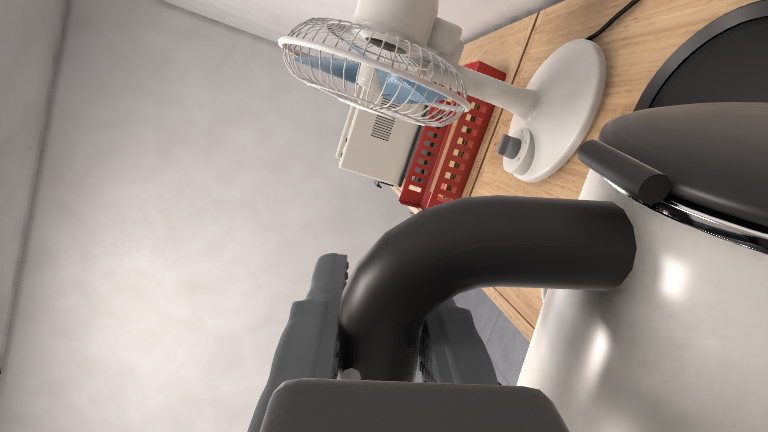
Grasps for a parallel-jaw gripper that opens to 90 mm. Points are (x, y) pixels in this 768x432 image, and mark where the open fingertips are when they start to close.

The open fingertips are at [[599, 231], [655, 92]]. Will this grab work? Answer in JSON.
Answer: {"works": false, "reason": "blocked"}

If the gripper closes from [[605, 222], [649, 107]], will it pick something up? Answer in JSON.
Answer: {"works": false, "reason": "blocked"}

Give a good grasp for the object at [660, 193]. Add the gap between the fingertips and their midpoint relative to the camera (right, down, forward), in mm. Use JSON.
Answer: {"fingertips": [[571, 137], [708, 212]], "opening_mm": 48, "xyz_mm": [60, -12, 108]}

